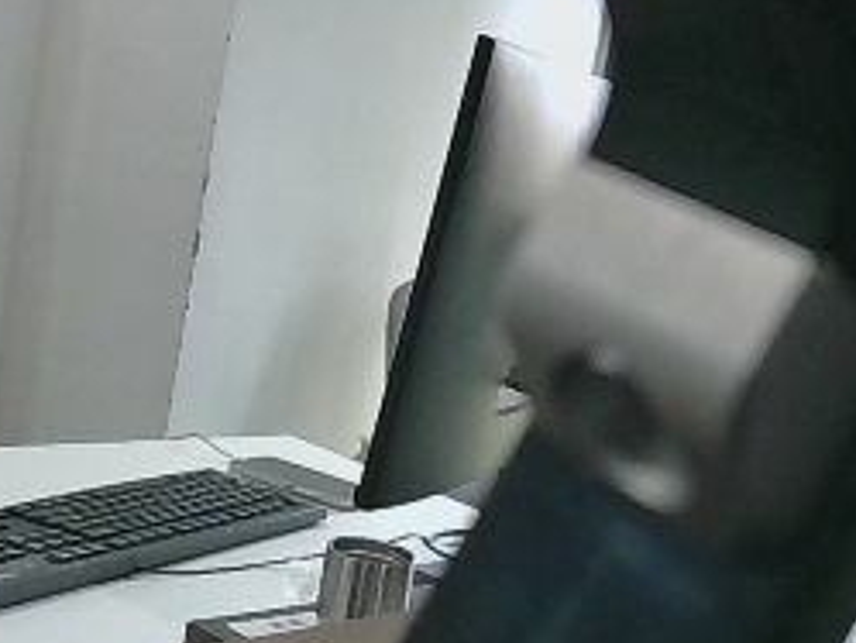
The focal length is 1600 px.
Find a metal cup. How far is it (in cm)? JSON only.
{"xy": [366, 572], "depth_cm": 100.3}
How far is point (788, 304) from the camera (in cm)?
8.2
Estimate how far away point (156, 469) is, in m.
1.579
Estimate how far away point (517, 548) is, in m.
0.098
